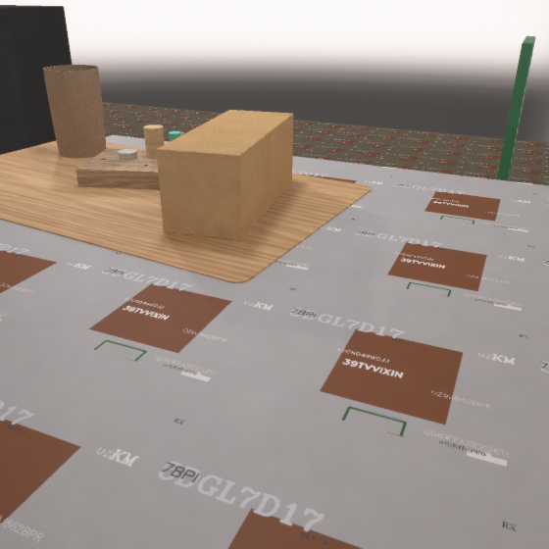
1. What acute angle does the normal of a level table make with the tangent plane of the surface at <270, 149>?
0 degrees
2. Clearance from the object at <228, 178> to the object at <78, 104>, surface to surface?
25.7 centimetres
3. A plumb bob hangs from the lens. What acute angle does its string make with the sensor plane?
26 degrees
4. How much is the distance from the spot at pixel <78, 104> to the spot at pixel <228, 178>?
44.2 centimetres
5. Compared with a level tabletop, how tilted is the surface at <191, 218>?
90 degrees
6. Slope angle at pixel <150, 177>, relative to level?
90 degrees
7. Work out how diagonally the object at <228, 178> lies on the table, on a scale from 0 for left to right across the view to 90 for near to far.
75 degrees
